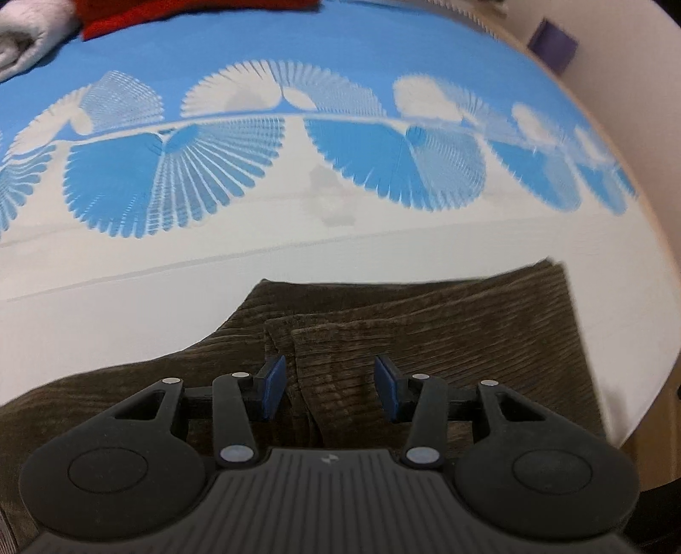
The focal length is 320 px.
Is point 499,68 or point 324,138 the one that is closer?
point 324,138

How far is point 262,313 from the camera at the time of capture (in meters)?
0.20

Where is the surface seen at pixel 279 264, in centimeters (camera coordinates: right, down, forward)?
(-4.5, -1.8, 27.0)

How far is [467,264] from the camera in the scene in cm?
31.7

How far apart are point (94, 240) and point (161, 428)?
0.26 m

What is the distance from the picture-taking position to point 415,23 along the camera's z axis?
639 millimetres

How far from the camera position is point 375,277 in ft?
0.94

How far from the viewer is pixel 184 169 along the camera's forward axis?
0.944 ft

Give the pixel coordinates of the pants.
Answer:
(447, 324)

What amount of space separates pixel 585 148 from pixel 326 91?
2.320ft

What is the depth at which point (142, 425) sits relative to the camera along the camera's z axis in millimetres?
64

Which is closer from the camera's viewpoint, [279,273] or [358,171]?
[279,273]

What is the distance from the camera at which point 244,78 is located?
1.215 feet

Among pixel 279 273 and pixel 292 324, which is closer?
pixel 292 324

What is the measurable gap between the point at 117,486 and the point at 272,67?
1.694ft

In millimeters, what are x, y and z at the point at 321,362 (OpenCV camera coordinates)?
(-7, 45, 182)

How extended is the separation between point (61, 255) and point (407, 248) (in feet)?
1.12

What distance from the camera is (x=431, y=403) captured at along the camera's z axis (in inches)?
3.33
